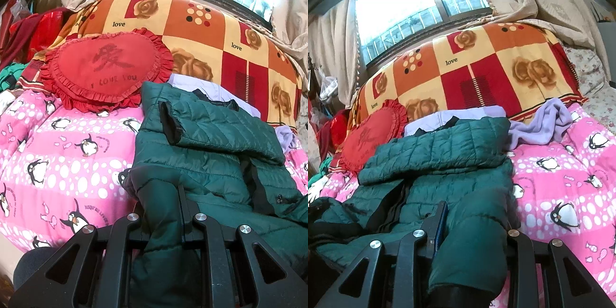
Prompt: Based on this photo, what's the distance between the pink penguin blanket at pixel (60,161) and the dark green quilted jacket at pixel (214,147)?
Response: 27.2 centimetres

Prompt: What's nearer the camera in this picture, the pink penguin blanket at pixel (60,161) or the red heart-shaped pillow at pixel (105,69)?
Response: the pink penguin blanket

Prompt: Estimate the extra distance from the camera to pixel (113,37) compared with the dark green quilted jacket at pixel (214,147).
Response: 13.2 centimetres

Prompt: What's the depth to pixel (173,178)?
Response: 13.0 centimetres

